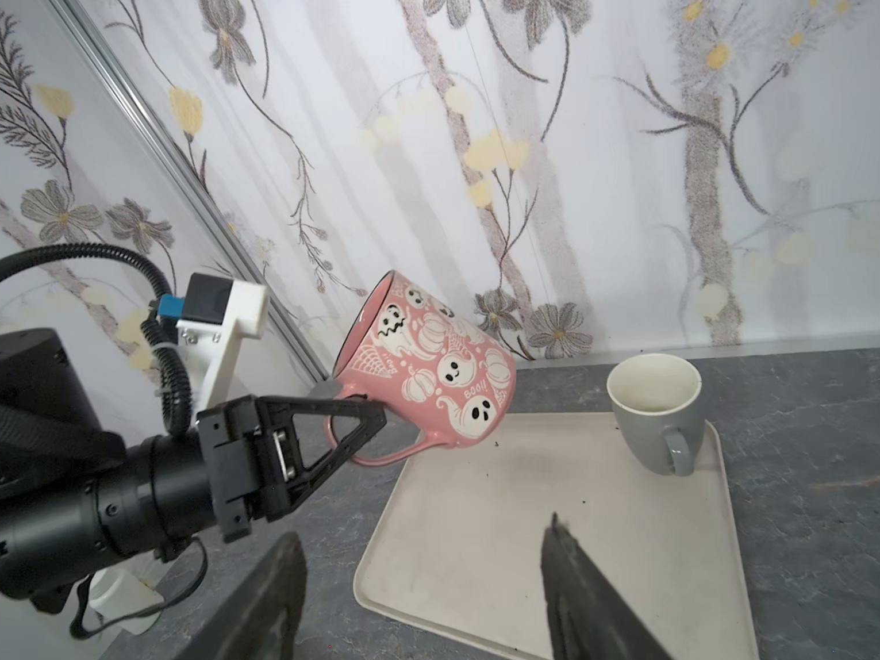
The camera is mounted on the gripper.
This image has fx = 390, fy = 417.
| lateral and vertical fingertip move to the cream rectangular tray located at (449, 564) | 3.6 centimeters right, 33.2 centimeters down |
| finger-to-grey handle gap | 33.3 centimeters |
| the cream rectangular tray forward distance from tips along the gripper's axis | 22.1 centimeters |
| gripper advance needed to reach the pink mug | 15.9 centimeters |
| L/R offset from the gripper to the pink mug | 0.2 centimeters right |
